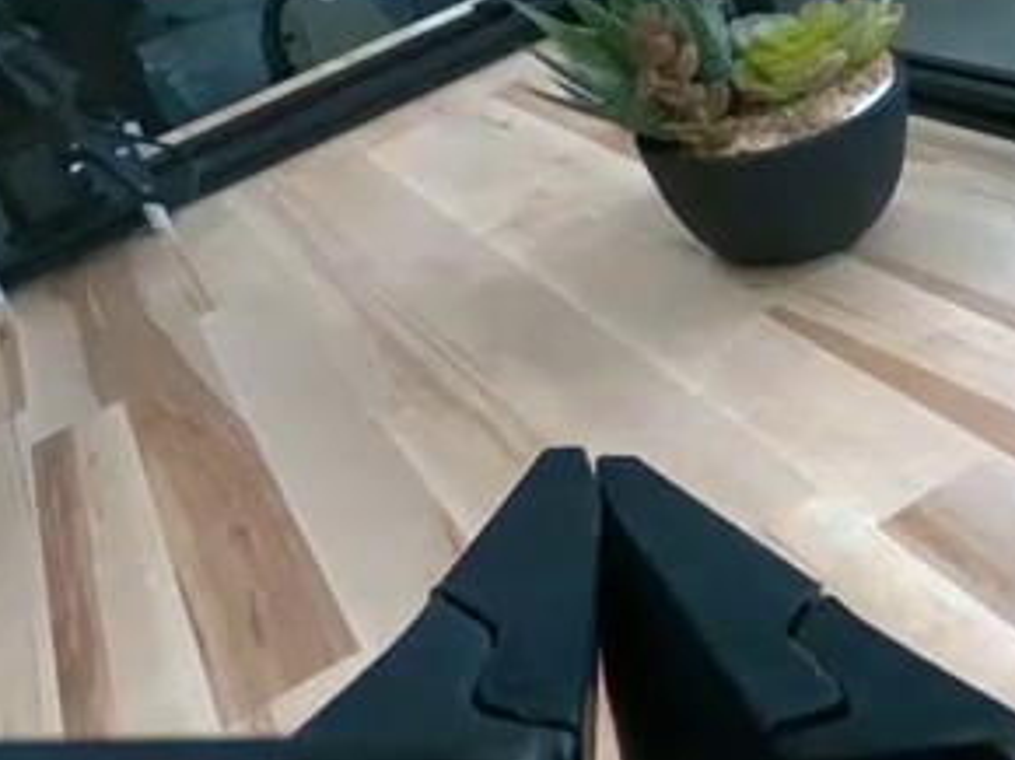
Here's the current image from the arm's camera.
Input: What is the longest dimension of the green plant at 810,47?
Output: 5.9 cm
